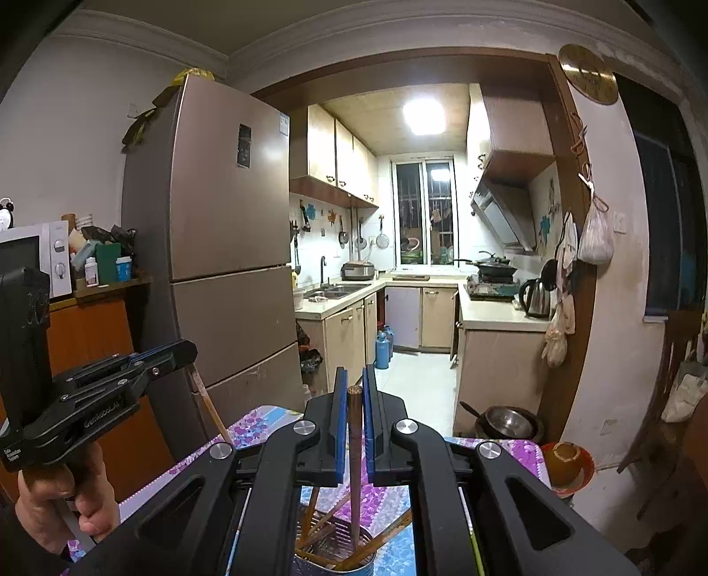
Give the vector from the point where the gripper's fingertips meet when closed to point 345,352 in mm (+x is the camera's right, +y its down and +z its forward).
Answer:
(-52, 313, 1769)

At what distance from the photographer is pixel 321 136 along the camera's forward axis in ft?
5.720

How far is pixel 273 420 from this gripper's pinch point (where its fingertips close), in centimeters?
64.9

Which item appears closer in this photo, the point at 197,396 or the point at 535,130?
the point at 197,396

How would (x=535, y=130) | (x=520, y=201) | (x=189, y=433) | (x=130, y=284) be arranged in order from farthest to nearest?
(x=520, y=201), (x=535, y=130), (x=189, y=433), (x=130, y=284)

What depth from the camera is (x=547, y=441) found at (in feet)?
3.374

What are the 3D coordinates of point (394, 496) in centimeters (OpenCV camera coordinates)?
(7.7, 35.5, 40.4)

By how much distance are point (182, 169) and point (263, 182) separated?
0.354 meters

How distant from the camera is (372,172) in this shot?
286.9 centimetres

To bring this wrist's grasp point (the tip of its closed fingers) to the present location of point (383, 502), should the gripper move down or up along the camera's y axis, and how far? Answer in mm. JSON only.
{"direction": "down", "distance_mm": 322}

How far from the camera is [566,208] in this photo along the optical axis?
3.070 feet

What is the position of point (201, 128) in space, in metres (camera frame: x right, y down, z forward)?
(-0.479, -0.549, 0.633)

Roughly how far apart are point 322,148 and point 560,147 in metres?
1.578

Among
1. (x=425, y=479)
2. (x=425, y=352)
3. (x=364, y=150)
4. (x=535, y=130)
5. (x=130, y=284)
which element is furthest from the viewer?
(x=425, y=352)

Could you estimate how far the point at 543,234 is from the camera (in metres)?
1.392

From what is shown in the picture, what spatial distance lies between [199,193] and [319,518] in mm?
849

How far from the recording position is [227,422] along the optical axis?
2.679 ft

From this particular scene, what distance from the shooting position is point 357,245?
10.954 ft

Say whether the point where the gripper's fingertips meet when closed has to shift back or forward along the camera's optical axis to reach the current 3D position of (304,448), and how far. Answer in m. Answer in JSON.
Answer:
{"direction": "back", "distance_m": 0.056}

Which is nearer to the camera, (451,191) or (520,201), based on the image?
(520,201)

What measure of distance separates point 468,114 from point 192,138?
85.56 inches

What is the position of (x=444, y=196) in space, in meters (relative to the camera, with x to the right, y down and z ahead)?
(1.111, -1.279, 3.018)

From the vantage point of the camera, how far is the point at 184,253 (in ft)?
2.209

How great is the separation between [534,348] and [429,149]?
8.464 feet

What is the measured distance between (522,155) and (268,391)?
1.658m

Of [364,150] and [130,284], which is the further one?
[364,150]

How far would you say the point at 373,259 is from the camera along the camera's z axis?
130.64 inches
